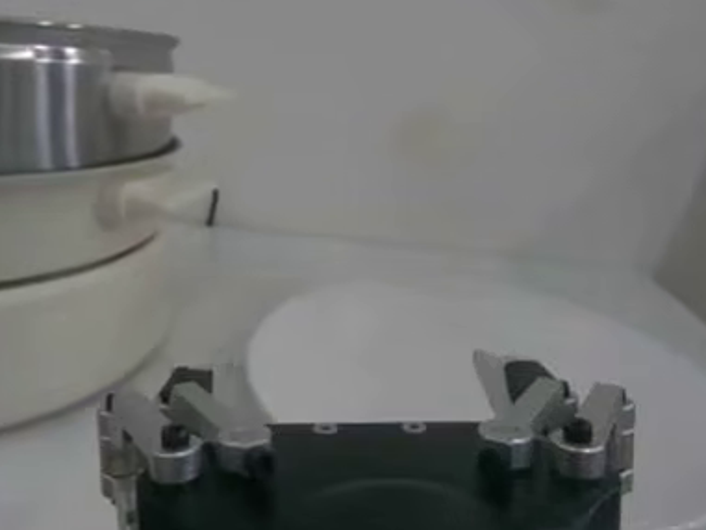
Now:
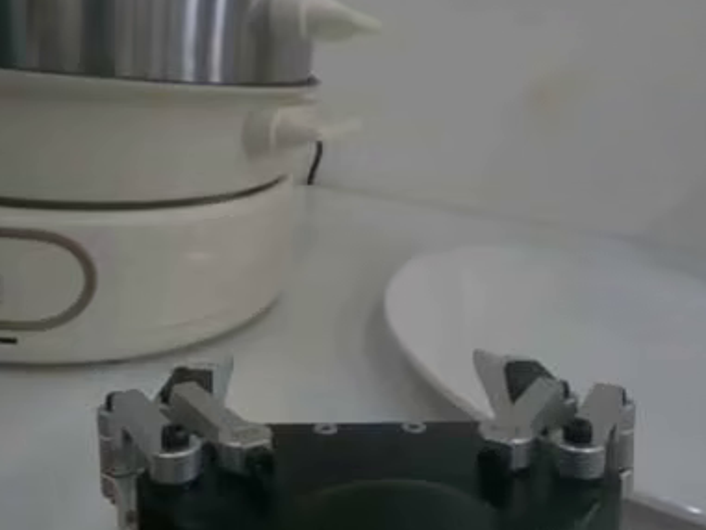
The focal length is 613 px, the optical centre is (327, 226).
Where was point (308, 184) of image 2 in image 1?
[208, 225]
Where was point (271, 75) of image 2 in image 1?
[127, 149]
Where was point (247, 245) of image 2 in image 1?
[112, 312]
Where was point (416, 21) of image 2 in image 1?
[294, 70]
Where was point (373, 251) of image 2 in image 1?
[256, 295]
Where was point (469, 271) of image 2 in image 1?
[339, 312]
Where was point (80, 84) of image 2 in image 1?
out of view
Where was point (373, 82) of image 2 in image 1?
[258, 129]
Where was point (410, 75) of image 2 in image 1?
[292, 121]
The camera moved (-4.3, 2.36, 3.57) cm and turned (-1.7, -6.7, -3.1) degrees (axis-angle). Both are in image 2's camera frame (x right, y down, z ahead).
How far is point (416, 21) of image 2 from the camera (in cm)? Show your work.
Match in image 1: (294, 70)
Lens distortion: small
Without the rotation = (294, 70) rotated by (1.7, 6.7, 3.1) degrees = (375, 51)
Parallax in x = 375 - 416 = -41 px
Pixels from centre = 375 - 327 = 48 px
Depth = (focal length * move right - pixels from centre * move ahead) / parallax = (613 * (-4.3) - 48 * 3.57) / (-41) = (-2635.9 - 171.36) / (-41) = -2807.26 / (-41) = 68.5 cm
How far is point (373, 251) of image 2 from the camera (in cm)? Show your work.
Match in image 1: (256, 295)
Lens distortion: small
Without the rotation = (256, 295) rotated by (1.7, 6.7, 3.1) degrees = (325, 274)
Parallax in x = 325 - 373 = -48 px
Pixels from centre = 325 - 327 = -2 px
Depth = (focal length * move right - pixels from centre * move ahead) / parallax = (613 * (-4.3) - (-2) * 3.57) / (-48) = (-2635.9 - (-7.14)) / (-48) = -2628.76 / (-48) = 54.8 cm
